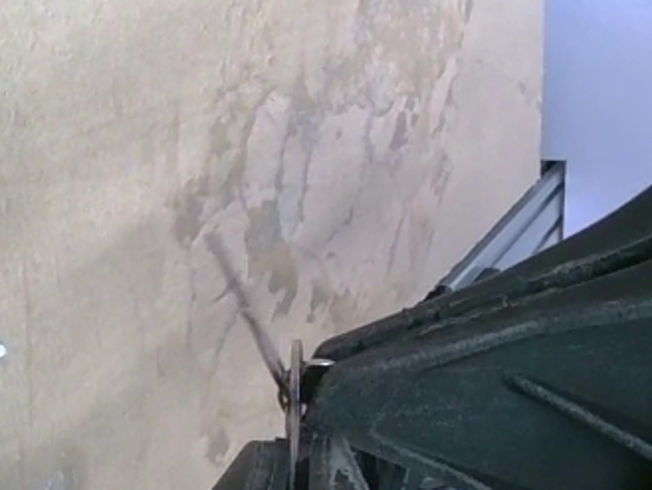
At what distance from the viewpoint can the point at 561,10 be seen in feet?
2.154

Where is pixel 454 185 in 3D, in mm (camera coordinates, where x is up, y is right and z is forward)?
(33, 74, 490)

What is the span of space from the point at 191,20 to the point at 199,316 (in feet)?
0.298

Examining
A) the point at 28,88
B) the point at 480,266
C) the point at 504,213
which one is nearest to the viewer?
the point at 28,88

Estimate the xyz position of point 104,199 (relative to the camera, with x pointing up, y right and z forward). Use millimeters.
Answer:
(12, -59, 231)

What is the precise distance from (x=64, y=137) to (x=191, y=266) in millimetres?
67

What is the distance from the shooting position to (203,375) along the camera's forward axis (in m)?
0.280

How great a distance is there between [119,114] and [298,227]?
109mm

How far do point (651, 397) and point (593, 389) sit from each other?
1.1 centimetres

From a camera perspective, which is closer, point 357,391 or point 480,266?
point 357,391

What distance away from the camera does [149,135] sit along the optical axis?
245 mm

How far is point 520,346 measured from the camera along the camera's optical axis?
0.150 meters

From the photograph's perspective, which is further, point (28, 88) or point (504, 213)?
point (504, 213)

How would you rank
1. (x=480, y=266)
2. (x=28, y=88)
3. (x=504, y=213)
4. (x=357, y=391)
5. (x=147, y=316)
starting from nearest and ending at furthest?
(x=357, y=391) < (x=28, y=88) < (x=147, y=316) < (x=480, y=266) < (x=504, y=213)

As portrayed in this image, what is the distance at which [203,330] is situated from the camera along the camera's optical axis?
0.910ft

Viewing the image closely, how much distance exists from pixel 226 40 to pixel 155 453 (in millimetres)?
131

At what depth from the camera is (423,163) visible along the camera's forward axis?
43.9 cm

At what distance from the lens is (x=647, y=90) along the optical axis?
25.73 inches

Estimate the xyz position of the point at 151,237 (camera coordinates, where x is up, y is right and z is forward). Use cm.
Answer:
(0.2, -5.0, 25.0)

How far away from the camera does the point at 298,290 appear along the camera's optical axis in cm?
33.3

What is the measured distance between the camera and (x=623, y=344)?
150 mm

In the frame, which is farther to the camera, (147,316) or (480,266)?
(480,266)

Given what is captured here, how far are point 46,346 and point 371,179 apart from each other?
0.201 meters
